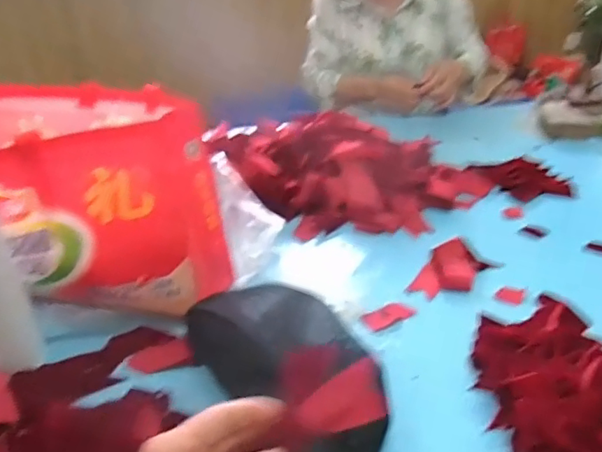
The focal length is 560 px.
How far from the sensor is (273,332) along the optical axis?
59.3 cm

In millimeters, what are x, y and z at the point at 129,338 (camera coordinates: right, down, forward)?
(-205, 134, 699)

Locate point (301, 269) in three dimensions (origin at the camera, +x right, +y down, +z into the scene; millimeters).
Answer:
(3, 65, 845)

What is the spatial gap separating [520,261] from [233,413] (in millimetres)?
570

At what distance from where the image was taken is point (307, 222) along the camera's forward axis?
918 mm

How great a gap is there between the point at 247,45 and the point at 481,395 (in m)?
2.221

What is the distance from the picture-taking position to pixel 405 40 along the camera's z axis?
144.7cm

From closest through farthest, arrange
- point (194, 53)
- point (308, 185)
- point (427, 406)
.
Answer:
point (427, 406) → point (308, 185) → point (194, 53)

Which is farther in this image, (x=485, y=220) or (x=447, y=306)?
(x=485, y=220)

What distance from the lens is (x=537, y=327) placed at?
23.99 inches

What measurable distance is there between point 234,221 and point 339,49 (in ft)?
2.452

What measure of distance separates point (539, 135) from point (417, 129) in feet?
0.899

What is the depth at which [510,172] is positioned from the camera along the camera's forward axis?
1041 millimetres

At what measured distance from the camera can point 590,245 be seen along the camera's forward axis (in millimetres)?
821

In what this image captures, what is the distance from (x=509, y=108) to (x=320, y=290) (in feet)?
2.642

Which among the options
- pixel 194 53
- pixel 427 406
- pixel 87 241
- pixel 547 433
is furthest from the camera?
pixel 194 53

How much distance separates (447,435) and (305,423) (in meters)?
0.243

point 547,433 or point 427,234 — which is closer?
point 547,433

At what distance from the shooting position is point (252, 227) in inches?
33.09

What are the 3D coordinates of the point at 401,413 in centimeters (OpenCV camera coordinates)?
(10.5, 19.4, 58.2)

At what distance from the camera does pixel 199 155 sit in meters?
0.700

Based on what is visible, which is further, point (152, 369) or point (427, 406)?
point (152, 369)

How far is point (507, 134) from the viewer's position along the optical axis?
1227mm
